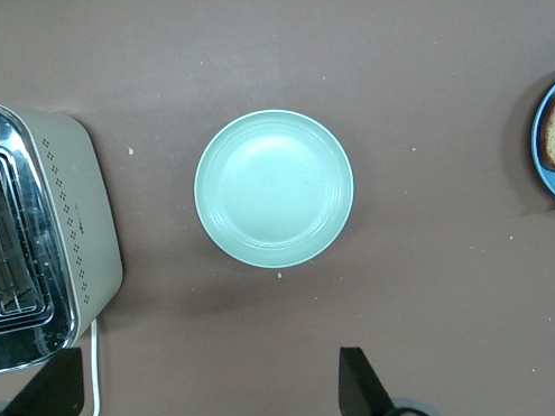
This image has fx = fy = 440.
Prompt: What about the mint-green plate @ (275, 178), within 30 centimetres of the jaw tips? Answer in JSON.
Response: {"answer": false}

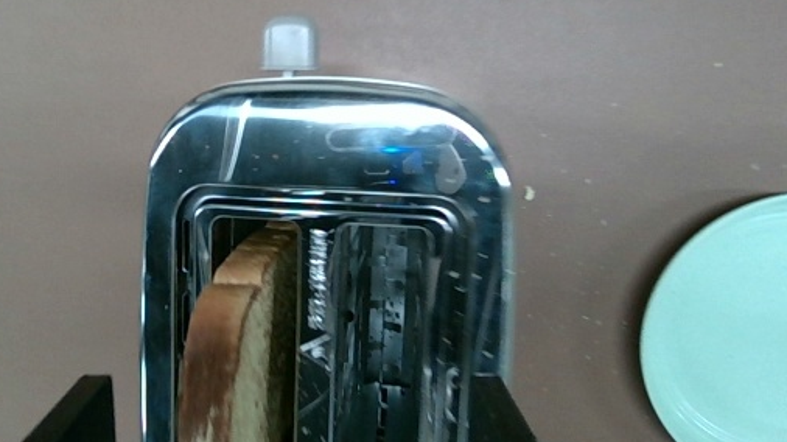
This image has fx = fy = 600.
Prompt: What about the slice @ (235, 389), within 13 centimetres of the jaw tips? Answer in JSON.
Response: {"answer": true}

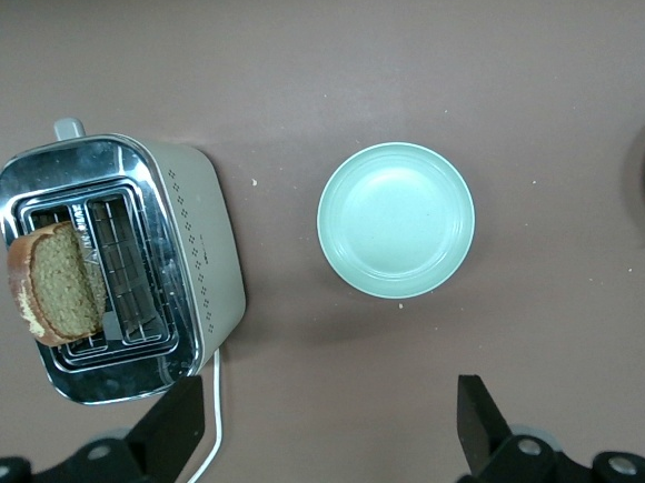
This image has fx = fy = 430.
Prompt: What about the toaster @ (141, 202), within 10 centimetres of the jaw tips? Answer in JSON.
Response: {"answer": false}

